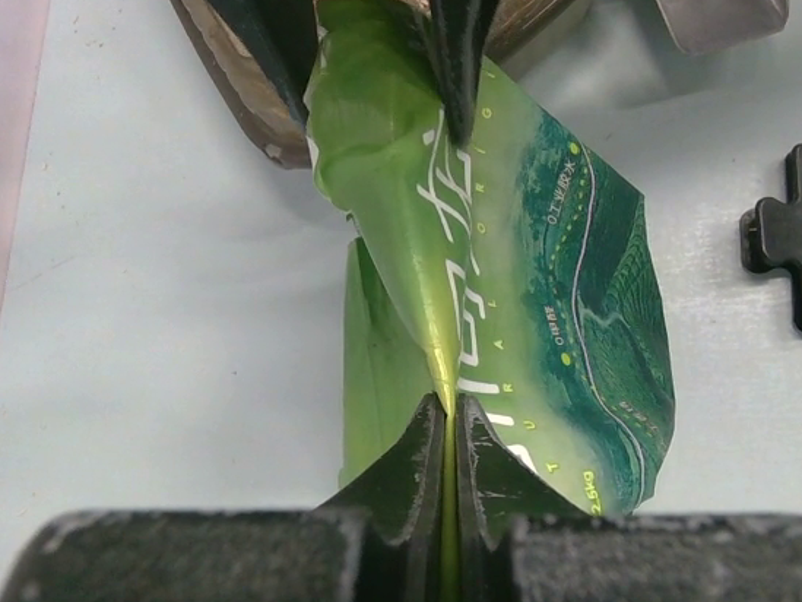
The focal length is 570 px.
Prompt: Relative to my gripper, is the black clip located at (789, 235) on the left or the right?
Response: right

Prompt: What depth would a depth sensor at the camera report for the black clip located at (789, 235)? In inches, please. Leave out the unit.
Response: 11

